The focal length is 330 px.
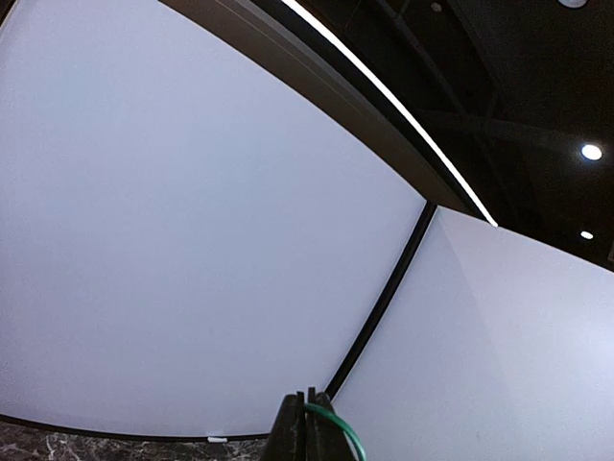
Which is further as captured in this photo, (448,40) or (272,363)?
(448,40)

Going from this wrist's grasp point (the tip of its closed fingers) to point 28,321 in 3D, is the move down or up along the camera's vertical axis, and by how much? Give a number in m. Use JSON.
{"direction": "down", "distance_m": 0.122}

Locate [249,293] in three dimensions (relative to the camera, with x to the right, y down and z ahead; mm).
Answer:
(-117, 146, 768)

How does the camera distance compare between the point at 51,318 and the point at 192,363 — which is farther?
the point at 192,363

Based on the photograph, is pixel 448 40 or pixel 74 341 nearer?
pixel 74 341

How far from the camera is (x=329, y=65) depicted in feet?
8.34

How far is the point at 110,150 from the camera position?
500 millimetres

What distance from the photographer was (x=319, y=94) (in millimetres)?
2573

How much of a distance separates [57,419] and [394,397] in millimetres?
958

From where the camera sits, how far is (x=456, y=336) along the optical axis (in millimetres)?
850

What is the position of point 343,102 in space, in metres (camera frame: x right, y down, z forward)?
(0.394, -1.133, 2.724)

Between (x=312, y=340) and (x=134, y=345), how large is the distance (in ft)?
1.69

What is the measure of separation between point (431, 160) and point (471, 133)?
90.0cm

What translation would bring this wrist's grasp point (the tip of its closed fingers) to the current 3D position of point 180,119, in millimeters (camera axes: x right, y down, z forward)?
(-220, -260, 465)

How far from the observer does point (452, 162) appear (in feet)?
11.77

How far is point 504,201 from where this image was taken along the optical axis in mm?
4069

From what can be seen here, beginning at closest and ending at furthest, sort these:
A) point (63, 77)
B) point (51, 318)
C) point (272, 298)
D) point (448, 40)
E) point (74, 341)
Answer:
point (63, 77) → point (51, 318) → point (74, 341) → point (272, 298) → point (448, 40)

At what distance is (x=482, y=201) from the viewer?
4.15 m

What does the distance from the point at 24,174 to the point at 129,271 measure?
276 millimetres

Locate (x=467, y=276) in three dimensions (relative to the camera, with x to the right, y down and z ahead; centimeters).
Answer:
(50.2, 13.2, 88.9)

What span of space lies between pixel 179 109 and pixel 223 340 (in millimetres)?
536

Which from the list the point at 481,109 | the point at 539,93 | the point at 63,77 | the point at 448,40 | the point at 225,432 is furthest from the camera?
the point at 481,109

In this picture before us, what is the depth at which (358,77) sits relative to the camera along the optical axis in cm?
272.2

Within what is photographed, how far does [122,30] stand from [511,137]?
2960mm

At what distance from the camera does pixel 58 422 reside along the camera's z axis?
1.817 feet

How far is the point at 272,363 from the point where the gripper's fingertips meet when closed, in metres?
0.86

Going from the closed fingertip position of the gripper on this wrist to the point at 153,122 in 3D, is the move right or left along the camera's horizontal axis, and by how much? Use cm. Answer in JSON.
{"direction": "left", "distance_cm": 26.2}
